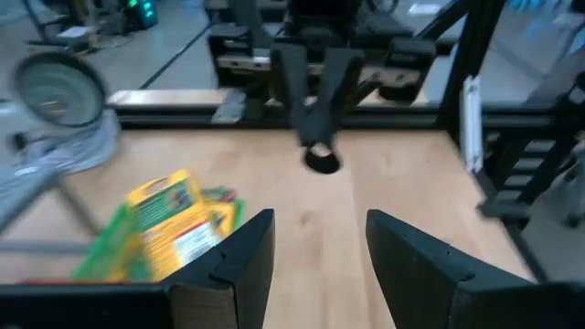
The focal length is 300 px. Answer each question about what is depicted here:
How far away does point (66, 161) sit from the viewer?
0.482 m

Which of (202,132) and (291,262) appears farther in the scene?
(202,132)

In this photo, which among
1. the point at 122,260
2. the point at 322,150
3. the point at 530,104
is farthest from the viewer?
the point at 530,104

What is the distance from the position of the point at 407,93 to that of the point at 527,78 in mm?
3049

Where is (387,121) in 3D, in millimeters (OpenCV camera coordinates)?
(173, -87, 555)

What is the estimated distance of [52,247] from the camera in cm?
38.0

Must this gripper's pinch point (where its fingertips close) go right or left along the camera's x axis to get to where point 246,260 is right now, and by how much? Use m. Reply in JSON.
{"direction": "left", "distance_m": 0.021}

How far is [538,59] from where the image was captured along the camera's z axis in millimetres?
2803

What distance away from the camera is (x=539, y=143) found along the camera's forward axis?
547mm

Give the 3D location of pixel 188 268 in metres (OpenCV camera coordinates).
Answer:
(-0.023, 0.022, 0.064)

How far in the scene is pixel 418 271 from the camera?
0.072 m

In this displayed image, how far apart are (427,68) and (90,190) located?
1.635ft

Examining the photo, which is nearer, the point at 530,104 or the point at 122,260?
the point at 122,260

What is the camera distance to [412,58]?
0.756 ft

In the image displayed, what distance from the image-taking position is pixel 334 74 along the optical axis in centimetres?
21.7

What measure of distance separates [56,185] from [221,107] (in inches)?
14.04

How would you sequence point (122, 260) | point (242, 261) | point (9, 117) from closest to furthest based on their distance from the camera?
point (242, 261), point (122, 260), point (9, 117)

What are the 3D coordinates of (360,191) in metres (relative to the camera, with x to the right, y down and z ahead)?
(0.098, 0.036, 0.439)

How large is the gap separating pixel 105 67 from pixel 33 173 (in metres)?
3.578

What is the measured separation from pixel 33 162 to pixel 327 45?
0.528 m

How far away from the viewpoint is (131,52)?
138.52 inches

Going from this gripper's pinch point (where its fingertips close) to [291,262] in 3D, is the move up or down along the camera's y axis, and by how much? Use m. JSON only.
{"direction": "down", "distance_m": 0.094}

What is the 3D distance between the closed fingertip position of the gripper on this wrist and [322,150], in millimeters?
113

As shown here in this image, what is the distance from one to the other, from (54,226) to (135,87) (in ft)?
9.000

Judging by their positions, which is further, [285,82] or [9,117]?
[9,117]

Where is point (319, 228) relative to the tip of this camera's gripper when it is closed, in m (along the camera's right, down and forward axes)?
(0.022, 0.061, 0.279)

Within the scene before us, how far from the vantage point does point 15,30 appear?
400.8 cm
